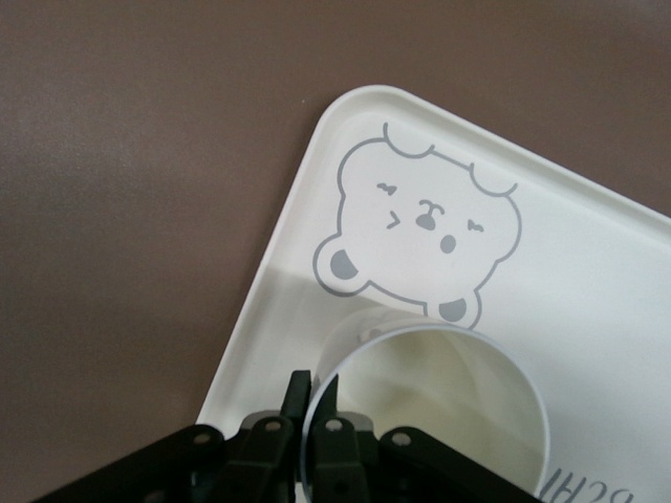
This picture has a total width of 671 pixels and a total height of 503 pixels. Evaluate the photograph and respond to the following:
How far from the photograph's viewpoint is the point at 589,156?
0.222m

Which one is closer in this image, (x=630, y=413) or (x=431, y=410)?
(x=431, y=410)

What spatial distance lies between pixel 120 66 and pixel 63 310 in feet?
0.392

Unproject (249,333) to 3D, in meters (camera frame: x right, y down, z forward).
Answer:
(-0.044, 0.038, 0.199)

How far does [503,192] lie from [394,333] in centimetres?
12.4

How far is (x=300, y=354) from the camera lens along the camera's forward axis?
8.03 inches

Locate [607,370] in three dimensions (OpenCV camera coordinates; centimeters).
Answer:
(15.1, 6.4, 22.6)

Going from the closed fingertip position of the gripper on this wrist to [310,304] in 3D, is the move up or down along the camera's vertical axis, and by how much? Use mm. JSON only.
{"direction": "up", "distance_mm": 38}

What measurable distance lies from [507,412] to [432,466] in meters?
0.070

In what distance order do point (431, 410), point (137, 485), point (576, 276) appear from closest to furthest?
point (137, 485) < point (431, 410) < point (576, 276)

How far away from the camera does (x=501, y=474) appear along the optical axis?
146 millimetres

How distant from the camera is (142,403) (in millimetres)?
198

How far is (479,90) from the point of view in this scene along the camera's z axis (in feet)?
0.700

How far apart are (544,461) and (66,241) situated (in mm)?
219

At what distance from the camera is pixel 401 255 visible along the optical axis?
0.209 meters

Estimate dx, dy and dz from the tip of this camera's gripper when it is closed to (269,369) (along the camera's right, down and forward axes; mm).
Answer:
(-24, -6, 38)

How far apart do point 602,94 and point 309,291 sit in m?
0.193

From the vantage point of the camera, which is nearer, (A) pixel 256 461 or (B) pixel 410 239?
(A) pixel 256 461

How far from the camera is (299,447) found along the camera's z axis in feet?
0.418

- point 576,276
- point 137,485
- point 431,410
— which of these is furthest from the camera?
point 576,276

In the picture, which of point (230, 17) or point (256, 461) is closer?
point (256, 461)

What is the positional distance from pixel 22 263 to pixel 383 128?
0.185m

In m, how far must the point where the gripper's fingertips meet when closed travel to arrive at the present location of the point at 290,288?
0.061

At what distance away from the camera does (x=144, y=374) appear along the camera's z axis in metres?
0.198

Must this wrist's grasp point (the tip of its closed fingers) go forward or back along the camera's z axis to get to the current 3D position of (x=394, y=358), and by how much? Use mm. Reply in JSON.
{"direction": "forward", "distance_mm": 40}

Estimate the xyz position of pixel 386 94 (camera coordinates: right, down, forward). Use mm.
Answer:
(23, -78, 196)

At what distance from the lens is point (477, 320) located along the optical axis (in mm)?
215
